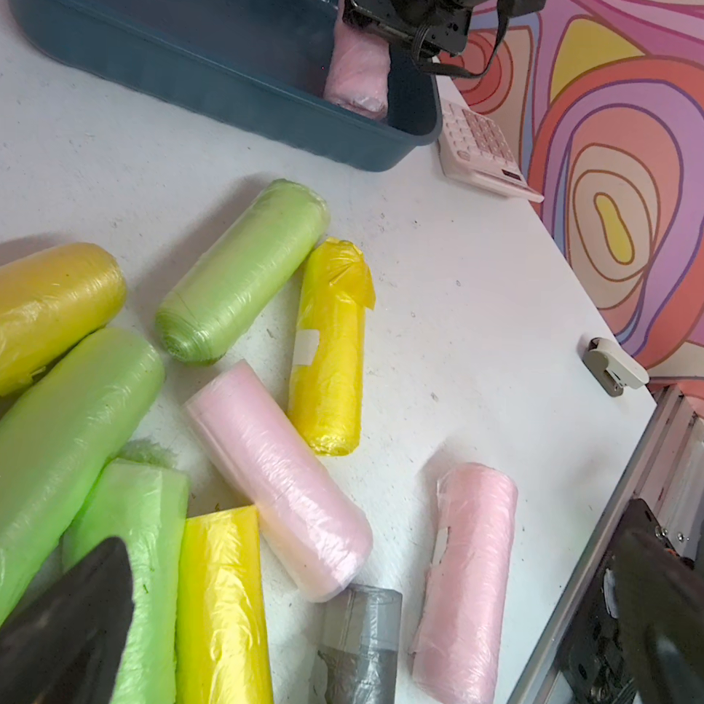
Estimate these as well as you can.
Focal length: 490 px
How much left-right adjustment before the fingers are lined up with the light green roll near (212,307)? Tell me briefly. 9.2cm left, approximately.
Along the gripper's pointing direction, would the light green roll near (212,307) lie beyond a 10cm advance? yes
